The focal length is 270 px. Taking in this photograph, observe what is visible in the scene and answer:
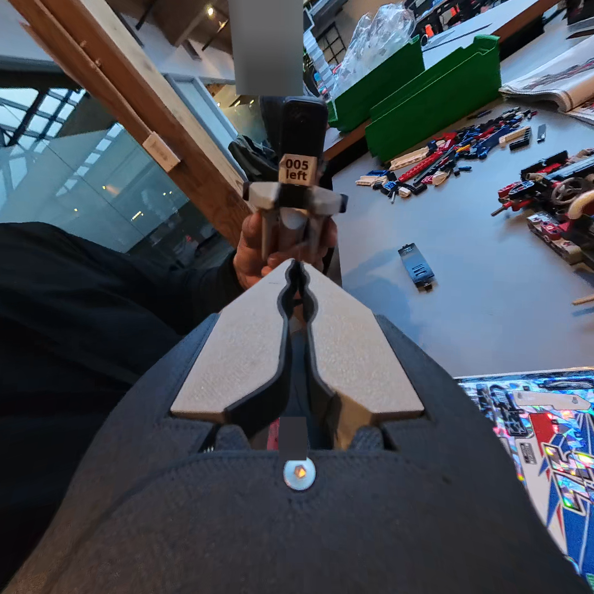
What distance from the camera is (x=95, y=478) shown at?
54 millimetres

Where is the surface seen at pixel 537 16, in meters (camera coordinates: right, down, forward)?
(0.610, -0.714, 0.647)

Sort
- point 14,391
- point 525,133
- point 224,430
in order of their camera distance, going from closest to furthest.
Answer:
1. point 224,430
2. point 14,391
3. point 525,133

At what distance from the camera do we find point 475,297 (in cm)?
26.8

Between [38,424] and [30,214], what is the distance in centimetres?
233.6

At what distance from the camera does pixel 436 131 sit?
2.044ft

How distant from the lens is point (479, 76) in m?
0.53

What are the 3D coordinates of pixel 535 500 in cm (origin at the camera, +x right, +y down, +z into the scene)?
(13.9, 11.7, 15.6)

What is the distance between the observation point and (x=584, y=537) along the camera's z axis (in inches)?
5.46

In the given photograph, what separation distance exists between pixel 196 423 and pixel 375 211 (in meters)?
0.54

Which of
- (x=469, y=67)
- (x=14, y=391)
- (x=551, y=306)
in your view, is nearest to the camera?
(x=551, y=306)

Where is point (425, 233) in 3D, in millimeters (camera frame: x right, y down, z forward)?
(191, -96, 390)

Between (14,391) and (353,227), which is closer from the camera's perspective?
(14,391)

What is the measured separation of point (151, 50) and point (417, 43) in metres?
4.79

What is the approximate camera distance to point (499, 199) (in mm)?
318

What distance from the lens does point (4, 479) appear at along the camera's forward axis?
0.23 meters

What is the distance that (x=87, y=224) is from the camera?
6.969ft

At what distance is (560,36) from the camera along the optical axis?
1.896 feet

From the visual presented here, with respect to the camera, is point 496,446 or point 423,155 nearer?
point 496,446

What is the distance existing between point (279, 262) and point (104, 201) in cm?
277.7

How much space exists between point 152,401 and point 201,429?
0.051 ft

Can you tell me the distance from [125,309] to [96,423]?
14.7cm

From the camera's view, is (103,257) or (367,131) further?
(367,131)
